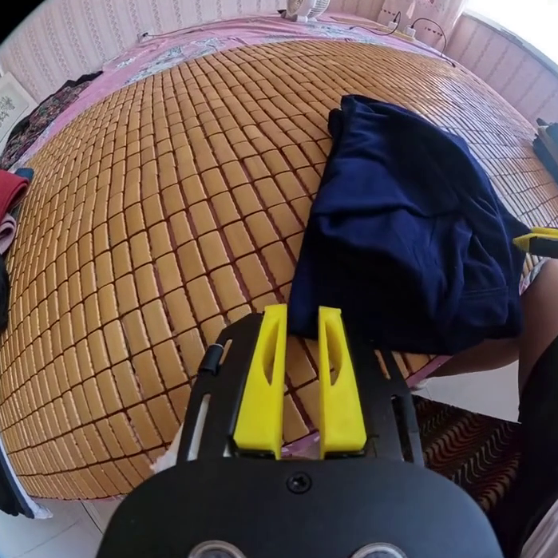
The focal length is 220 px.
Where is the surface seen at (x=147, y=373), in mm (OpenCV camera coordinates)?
(-117, 77, 166)

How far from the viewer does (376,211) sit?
0.20m

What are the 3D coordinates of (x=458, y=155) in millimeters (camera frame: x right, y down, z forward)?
(208, -160, 192)

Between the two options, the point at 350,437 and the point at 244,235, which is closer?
the point at 350,437

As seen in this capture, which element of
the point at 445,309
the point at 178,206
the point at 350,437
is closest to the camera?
the point at 350,437

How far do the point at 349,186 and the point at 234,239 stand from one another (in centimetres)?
12.8

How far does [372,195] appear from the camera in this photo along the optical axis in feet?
0.69

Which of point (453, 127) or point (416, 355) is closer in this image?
point (416, 355)

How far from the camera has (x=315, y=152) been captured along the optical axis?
26.7 cm

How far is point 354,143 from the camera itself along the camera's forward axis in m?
0.24

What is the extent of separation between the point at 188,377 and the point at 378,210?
230 mm

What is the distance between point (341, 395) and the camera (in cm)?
6.8

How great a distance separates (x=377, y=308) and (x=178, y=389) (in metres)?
0.18

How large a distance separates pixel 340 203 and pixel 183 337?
186mm

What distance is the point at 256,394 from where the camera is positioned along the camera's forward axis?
0.234ft

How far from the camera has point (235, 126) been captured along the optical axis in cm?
29.3

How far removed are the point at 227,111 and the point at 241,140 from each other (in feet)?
0.33

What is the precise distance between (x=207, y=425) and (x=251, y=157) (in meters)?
0.28

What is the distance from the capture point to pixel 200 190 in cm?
24.3

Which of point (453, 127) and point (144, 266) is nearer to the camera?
point (144, 266)

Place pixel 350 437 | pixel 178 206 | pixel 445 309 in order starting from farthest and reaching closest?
pixel 178 206 → pixel 445 309 → pixel 350 437

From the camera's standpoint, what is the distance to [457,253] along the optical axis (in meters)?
0.17

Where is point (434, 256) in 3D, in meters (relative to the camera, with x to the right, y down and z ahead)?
(0.148, -0.026, 0.182)
